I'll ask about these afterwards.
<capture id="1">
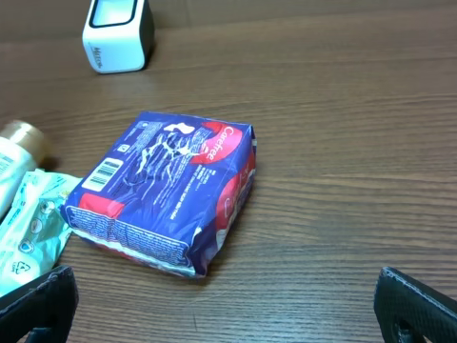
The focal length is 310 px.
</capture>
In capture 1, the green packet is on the left.
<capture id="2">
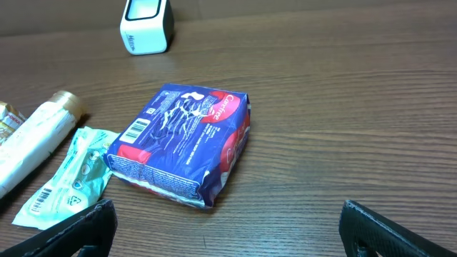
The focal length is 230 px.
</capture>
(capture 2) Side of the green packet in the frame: left.
